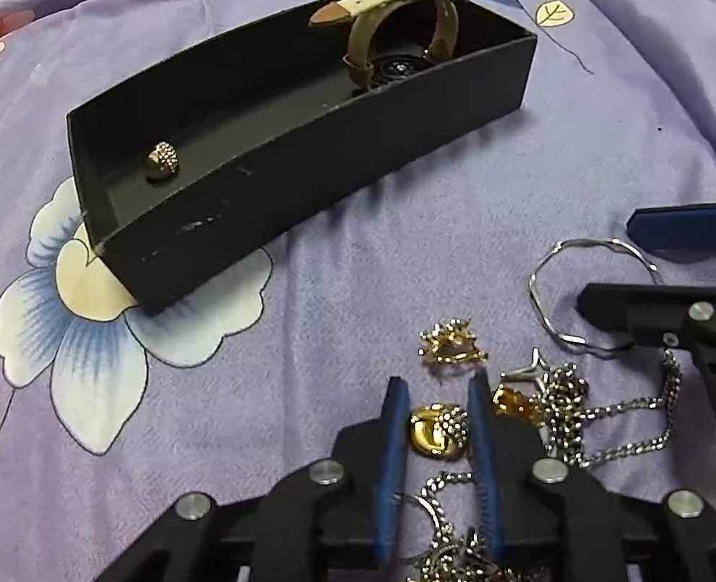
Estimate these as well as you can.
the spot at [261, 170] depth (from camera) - 14 cm.
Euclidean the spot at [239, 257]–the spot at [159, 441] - 7 cm.
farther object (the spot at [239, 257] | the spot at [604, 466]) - The spot at [239, 257].
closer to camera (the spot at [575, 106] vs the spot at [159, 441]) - The spot at [159, 441].
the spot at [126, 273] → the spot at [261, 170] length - 5 cm.
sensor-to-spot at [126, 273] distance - 13 cm.
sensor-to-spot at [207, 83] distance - 19 cm.
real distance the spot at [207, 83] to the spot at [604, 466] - 22 cm.
